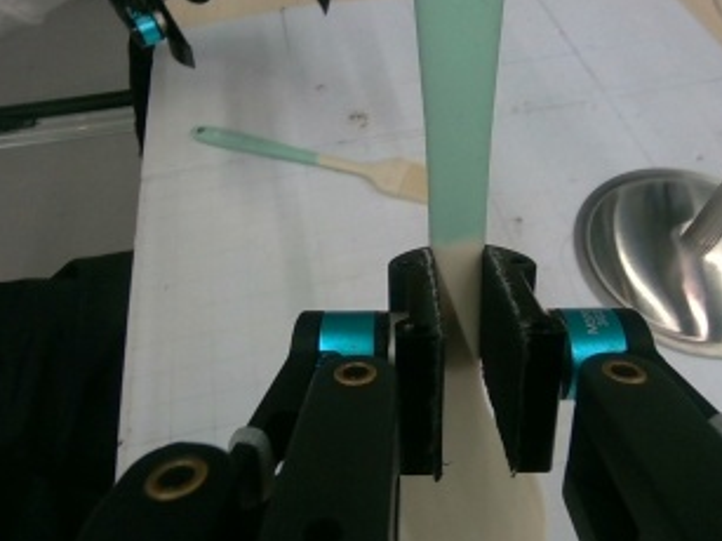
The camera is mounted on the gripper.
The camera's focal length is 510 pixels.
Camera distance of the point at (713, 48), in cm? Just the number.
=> 42.6
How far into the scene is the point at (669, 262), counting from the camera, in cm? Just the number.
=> 30.2
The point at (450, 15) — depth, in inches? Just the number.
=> 3.1
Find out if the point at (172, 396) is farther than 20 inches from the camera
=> No
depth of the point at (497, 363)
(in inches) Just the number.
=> 3.2
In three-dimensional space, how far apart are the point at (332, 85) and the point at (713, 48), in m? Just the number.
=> 0.339
